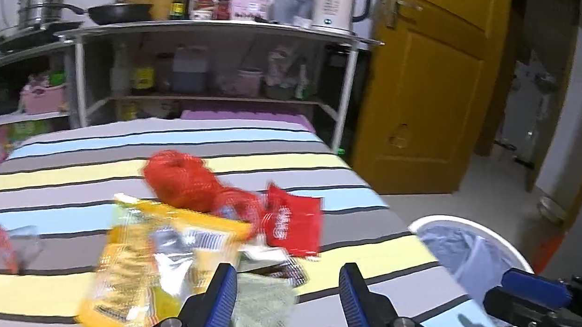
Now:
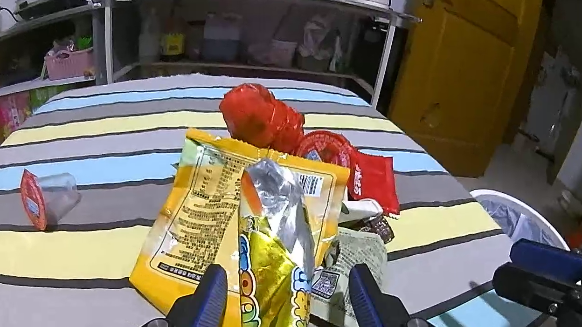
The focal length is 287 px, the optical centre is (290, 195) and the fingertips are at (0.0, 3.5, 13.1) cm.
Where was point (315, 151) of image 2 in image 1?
[227, 207]
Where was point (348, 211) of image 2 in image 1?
[254, 260]
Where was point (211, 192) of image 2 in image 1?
[138, 247]
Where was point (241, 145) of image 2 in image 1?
[158, 208]
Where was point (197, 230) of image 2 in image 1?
[126, 279]
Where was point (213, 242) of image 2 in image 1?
[139, 289]
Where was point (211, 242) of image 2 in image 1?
[137, 289]
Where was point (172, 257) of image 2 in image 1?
[107, 301]
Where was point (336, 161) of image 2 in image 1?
[245, 216]
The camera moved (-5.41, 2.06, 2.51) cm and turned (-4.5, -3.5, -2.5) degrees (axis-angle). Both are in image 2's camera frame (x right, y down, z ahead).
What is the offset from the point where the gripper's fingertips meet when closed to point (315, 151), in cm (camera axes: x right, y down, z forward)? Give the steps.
Match in image 1: (227, 207)
Lens distortion: small
Without the rotation = (227, 207) rotated by (4.5, 3.5, 2.5) degrees = (245, 182)
Disparity in x = 245 - 315 = -70 px
Pixels from centre = 245 - 290 = -45 px
Depth = (focal length * move right - pixels from centre * move ahead) / disparity = (287 * (-5.41) - (-45) * 2.51) / (-70) = (-1552.67 - (-112.95)) / (-70) = -1439.72 / (-70) = 20.6 cm
Right of the camera = (x - centre x) * depth / focal length = (315 - 290) * 20.6 / 287 = 1.8 cm
Down from the camera = (y - centre y) * depth / focal length = (151 - 195) * 20.6 / 287 = -3.2 cm
From the fingertips = (right, down, depth) - fingertips = (1.8, -3.2, 20.6) - (0.0, 3.5, 13.1) = (1.8, -6.7, 7.5) cm
Would the fingertips close on that exact spot? no
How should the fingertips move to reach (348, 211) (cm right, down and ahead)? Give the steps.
Match in image 1: (254, 260)
Lens distortion: small
Without the rotation = (254, 260) rotated by (4.5, 3.5, 2.5) degrees = (270, 235)
Disparity in x = 270 - 348 = -78 px
Pixels from centre = 270 - 290 = -20 px
Depth = (focal length * move right - pixels from centre * move ahead) / disparity = (287 * (-5.41) - (-20) * 2.51) / (-78) = (-1552.67 - (-50.2)) / (-78) = -1502.47 / (-78) = 19.3 cm
Right of the camera = (x - centre x) * depth / focal length = (348 - 290) * 19.3 / 287 = 3.9 cm
Down from the camera = (y - centre y) * depth / focal length = (211 - 195) * 19.3 / 287 = 1.1 cm
From the fingertips = (right, down, depth) - fingertips = (3.9, 1.1, 19.3) - (0.0, 3.5, 13.1) = (3.9, -2.4, 6.2) cm
Would the fingertips close on that exact spot? no
